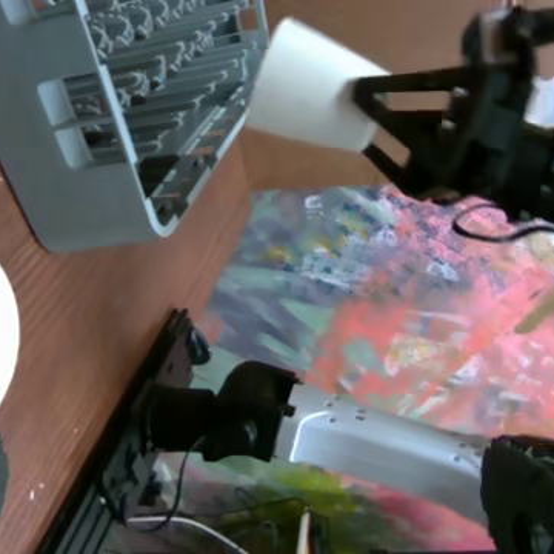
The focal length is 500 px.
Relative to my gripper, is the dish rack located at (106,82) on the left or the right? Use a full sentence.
With respect to the fingers, the dish rack located at (106,82) is located on the left.
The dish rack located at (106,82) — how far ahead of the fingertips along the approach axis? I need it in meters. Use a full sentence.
Along where the gripper points, the separation between its tips and the dish rack located at (106,82) is 0.271 meters.
